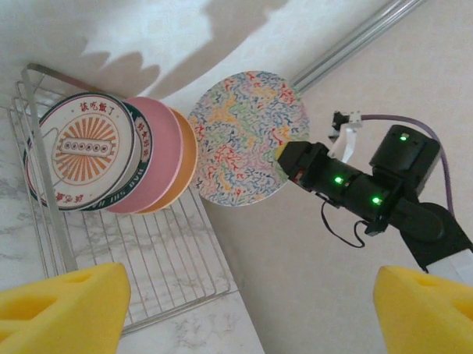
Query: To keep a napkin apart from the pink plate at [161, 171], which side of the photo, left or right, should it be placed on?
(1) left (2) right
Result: 2
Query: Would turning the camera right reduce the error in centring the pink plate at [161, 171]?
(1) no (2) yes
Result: 1
